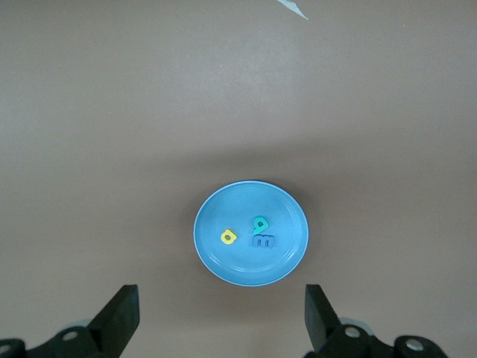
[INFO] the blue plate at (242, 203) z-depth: 500 millimetres.
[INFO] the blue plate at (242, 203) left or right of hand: Right.
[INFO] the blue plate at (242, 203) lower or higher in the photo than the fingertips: Higher.
